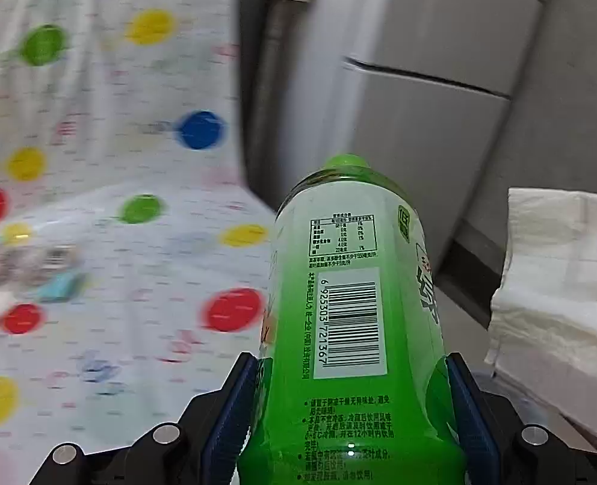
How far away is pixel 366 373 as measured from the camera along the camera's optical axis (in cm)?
8.5

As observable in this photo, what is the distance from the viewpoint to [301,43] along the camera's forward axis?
55.6 cm

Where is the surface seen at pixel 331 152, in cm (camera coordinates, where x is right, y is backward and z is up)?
(4.8, -56.1, 13.9)

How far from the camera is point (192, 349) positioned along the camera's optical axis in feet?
0.78

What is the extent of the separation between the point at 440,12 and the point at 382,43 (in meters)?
0.13

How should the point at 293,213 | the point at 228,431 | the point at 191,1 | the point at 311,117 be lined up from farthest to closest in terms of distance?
the point at 311,117, the point at 191,1, the point at 293,213, the point at 228,431

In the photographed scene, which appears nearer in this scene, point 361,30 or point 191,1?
point 191,1

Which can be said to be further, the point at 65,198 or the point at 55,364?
the point at 65,198

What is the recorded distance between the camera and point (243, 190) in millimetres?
434

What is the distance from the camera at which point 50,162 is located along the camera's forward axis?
1.080 ft

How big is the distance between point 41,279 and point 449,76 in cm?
65.8

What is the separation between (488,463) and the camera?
0.06 meters

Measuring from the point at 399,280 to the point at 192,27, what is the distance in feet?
1.23

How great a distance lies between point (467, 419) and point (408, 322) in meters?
0.03

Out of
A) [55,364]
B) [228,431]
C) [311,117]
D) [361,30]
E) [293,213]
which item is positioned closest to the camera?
[228,431]

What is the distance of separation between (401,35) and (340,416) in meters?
0.52

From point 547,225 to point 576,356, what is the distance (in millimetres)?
84

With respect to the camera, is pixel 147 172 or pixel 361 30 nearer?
pixel 147 172

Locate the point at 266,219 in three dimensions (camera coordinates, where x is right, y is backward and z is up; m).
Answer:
(-0.033, -0.380, 0.024)

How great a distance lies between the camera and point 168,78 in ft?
1.17

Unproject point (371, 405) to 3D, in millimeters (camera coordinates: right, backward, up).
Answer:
(16, -78, -37)

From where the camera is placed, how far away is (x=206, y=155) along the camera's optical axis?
1.364ft

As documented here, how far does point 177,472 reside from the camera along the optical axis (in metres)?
0.07
